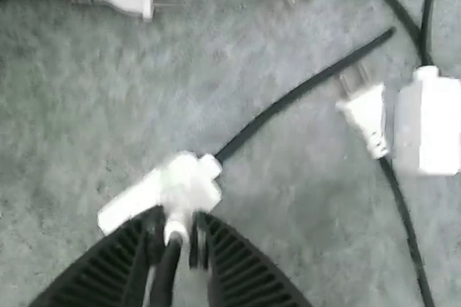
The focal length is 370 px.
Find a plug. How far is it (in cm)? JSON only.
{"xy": [428, 116], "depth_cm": 19.0}
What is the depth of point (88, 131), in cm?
17.3
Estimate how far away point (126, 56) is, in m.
0.178
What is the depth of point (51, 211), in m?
0.168
